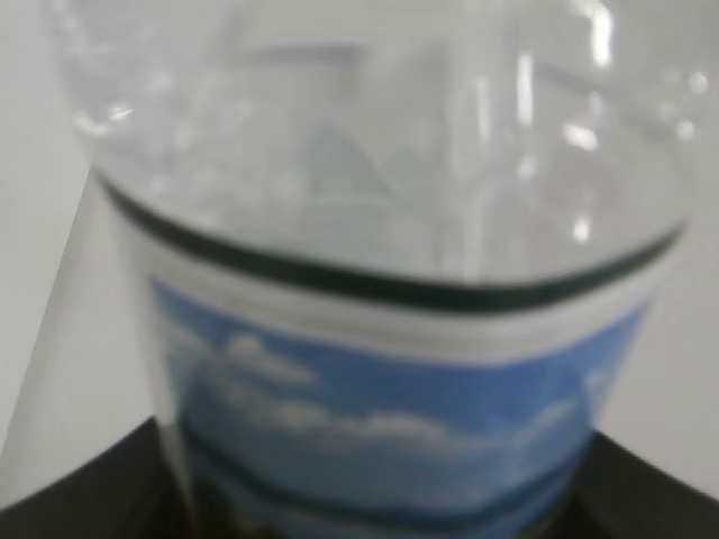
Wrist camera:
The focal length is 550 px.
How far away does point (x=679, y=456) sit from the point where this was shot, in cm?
32.2 centimeters.
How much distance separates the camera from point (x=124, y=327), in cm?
41.0 centimeters.
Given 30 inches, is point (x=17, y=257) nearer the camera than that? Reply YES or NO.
YES.
